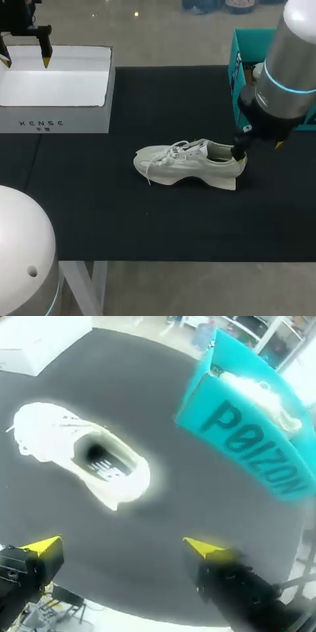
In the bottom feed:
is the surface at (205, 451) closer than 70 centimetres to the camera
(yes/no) yes
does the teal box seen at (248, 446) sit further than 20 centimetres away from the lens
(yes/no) yes
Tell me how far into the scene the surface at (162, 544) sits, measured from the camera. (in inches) 11.4 inches
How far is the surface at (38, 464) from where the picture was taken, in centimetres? 25.9 centimetres
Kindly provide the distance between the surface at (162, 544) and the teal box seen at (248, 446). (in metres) 0.259 metres
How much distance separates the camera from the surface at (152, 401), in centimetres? 35.7 centimetres
